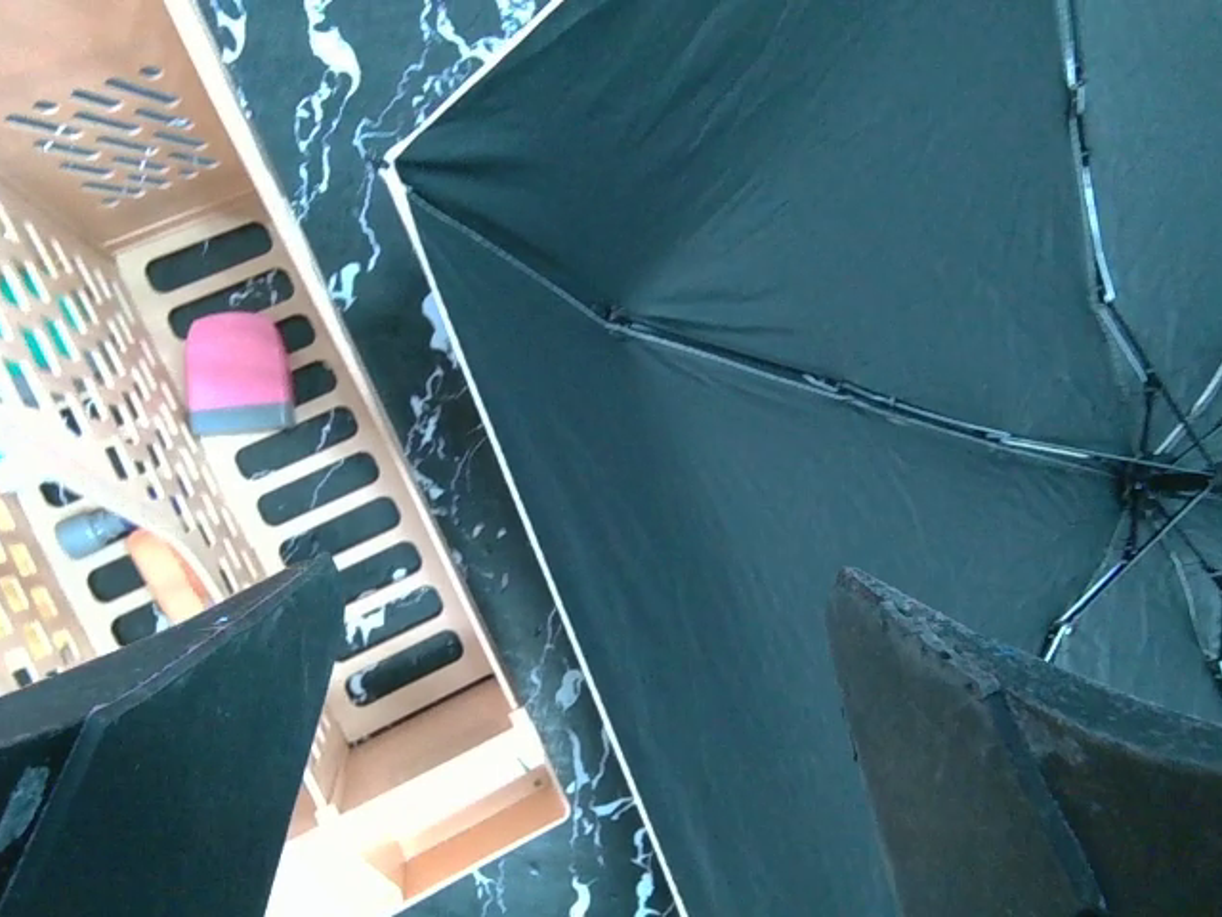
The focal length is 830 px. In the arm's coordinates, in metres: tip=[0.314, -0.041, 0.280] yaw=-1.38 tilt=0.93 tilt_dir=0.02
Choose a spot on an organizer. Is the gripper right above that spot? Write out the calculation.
Organizer: pixel (46, 214)
Where the gripper would land: (467, 518)
Offset right in the image ≈ -0.167 m
Offset up in the image ≈ 0.119 m
Image right, in the arm's axes = (cos(yaw), sin(yaw)) = (cos(-1.38), sin(-1.38)) = (0.190, -0.982)
Image up, in the arm's axes = (-sin(yaw), cos(yaw)) = (0.982, 0.190)
Move = offset right × image right + offset up × image up = -0.167 × (0.190, -0.982) + 0.119 × (0.982, 0.190) = (0.085, 0.187) m
New position = tip + move = (0.314, -0.041) + (0.085, 0.187) = (0.399, 0.146) m
Length of the move = √(0.085² + 0.187²) = 0.205 m
Lined up (within 0.02 m)? 0.205 ≥ 0.02, so no
